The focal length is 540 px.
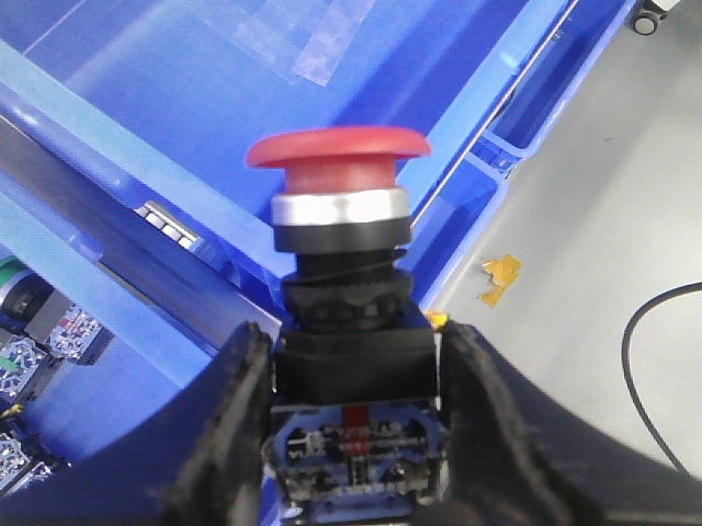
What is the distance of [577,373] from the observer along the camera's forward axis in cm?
116.9

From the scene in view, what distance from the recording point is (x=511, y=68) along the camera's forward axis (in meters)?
0.253

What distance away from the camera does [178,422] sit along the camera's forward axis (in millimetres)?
76

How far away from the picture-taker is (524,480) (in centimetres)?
7.2

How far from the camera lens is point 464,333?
11.0cm

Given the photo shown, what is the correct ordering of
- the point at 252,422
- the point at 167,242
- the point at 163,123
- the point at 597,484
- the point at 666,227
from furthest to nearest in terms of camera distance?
the point at 666,227, the point at 163,123, the point at 167,242, the point at 252,422, the point at 597,484

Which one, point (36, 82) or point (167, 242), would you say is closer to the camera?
point (36, 82)

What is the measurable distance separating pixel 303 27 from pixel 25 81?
0.859 ft

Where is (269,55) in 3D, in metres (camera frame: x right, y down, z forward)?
(-0.066, -0.147, 0.432)

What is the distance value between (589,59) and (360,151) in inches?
39.29

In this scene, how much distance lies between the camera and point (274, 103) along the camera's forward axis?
0.420 meters

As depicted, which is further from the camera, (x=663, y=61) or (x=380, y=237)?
(x=663, y=61)

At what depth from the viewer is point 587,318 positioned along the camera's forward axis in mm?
1206

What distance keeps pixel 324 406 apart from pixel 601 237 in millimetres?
1305

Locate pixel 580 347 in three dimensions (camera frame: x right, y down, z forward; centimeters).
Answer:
(50.1, 24.0, 118.5)

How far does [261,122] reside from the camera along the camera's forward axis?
1.356 ft

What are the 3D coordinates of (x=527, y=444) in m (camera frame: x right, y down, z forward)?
(0.024, 0.028, 0.073)

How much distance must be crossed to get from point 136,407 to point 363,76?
0.976ft

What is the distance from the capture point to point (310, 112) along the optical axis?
0.423m

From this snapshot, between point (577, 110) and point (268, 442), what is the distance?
4.804 ft

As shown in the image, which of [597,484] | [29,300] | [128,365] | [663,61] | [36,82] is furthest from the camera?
[663,61]

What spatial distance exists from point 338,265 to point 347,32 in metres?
0.386

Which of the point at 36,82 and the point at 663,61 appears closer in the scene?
the point at 36,82
